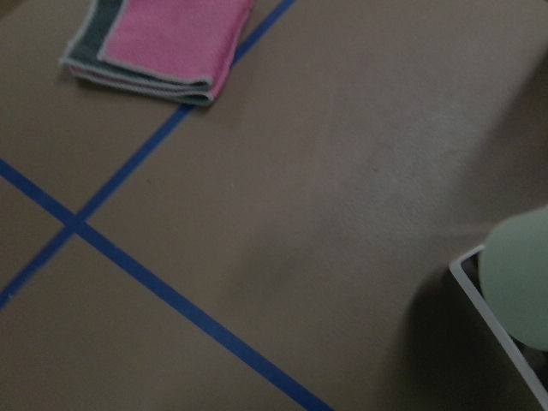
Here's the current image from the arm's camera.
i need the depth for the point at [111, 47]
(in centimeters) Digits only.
31.0
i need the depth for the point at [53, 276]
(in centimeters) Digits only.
27.0
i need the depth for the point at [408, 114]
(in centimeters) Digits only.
31.2
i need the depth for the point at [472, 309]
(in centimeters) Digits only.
26.9
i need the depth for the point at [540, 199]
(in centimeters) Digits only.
29.3
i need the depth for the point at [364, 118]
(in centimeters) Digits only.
31.0
